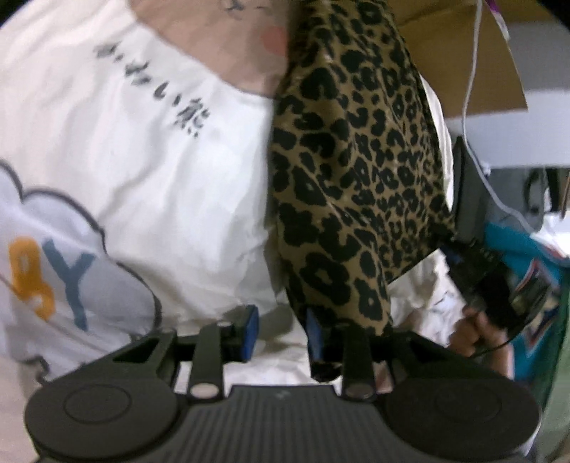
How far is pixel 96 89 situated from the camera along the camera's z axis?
8.0cm

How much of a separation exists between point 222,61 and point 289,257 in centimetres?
12.4

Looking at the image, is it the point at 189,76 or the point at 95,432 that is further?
the point at 189,76

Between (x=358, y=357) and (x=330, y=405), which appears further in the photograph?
(x=358, y=357)

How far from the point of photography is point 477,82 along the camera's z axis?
0.335m

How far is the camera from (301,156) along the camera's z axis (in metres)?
0.159

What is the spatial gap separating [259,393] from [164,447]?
0.090 feet

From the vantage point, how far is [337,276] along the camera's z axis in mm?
149

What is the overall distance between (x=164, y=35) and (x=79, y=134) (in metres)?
0.070

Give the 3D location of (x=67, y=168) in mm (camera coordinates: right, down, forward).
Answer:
(-90, -33, 80)

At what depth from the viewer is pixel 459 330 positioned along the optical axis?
0.298 m

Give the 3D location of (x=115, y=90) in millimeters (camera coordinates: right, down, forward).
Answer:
(-77, -72, 87)

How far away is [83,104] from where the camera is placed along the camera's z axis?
0.078 meters

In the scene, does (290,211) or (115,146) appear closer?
(115,146)

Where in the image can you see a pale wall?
(534, 128)

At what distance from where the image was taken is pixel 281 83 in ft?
0.519

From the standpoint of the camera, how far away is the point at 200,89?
0.118m

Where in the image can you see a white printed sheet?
(171, 199)

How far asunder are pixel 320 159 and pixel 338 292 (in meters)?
0.085
